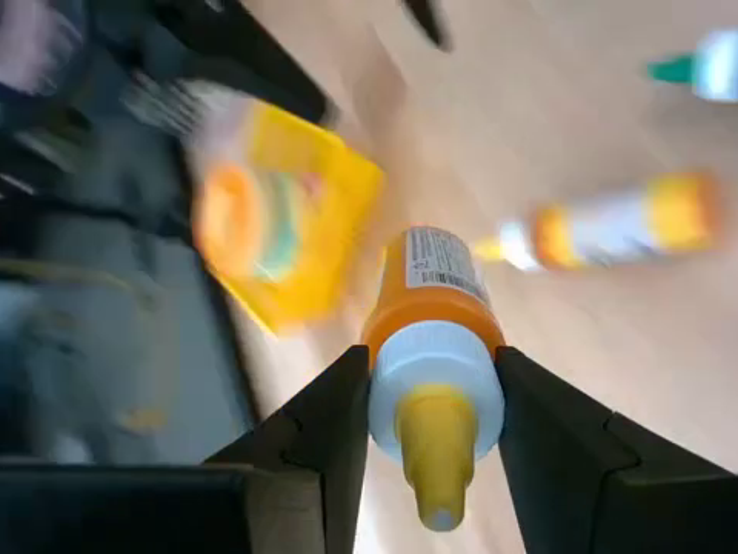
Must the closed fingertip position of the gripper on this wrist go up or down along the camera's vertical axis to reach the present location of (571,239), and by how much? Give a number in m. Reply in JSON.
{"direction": "up", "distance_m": 0.038}

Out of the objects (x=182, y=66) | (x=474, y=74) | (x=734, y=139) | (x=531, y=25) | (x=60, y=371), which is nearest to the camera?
(x=182, y=66)

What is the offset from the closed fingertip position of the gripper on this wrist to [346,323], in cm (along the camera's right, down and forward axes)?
(-3.0, 1.7, 28.5)

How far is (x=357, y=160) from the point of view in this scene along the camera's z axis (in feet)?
1.114

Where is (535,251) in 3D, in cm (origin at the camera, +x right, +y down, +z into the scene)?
(8.4, -1.3, 25.0)

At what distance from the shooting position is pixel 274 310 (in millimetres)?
391

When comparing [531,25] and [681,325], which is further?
[531,25]

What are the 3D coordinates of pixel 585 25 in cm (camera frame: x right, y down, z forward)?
(11.8, -13.7, 26.7)

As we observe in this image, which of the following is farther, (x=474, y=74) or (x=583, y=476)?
(x=474, y=74)

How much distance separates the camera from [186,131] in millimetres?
551

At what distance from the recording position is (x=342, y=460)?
7.1cm

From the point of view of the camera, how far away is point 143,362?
8.867 feet

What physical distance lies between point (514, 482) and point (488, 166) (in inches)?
9.76

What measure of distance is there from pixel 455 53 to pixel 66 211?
114.94 inches

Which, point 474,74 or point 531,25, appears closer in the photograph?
point 531,25

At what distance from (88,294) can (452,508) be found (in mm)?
3888

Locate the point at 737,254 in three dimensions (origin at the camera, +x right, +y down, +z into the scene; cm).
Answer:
(16.2, -1.0, 21.3)

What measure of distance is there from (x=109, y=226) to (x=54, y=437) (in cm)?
165.6

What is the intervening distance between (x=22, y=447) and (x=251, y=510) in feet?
14.498

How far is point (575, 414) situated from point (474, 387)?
2.1 cm

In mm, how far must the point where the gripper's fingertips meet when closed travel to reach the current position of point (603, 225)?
154

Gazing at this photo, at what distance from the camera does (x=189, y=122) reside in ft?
1.772

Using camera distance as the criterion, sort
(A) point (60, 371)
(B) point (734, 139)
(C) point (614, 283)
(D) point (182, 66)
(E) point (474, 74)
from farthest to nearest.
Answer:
(A) point (60, 371) > (E) point (474, 74) > (C) point (614, 283) > (B) point (734, 139) > (D) point (182, 66)

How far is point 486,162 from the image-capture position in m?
0.309

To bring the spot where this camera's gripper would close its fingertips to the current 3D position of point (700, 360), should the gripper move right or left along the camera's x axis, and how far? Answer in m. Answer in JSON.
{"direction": "right", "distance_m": 0.138}

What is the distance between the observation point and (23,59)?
43.7cm

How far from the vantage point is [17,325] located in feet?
12.475
